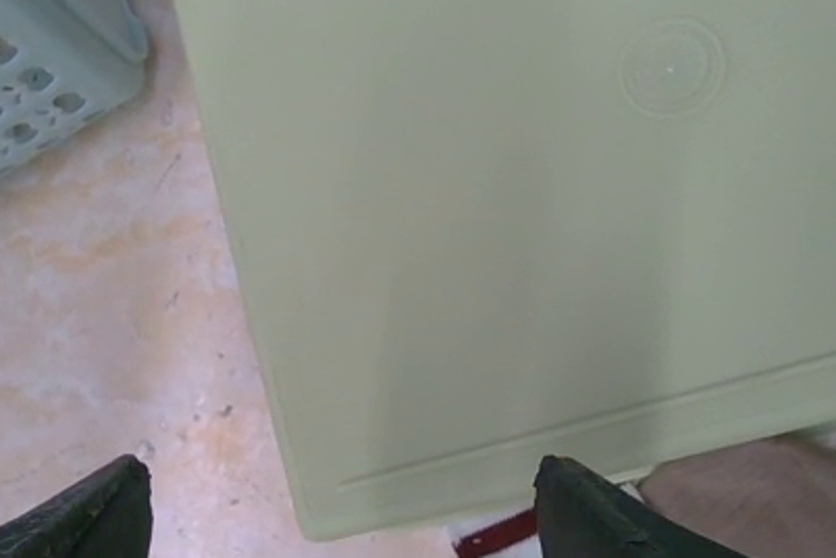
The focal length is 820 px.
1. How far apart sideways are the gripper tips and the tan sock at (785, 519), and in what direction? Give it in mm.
Right: 142 mm.
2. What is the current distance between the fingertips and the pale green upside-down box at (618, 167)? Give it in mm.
Approx. 116 mm.
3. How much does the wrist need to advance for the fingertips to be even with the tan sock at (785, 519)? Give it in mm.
Approx. 51 mm.
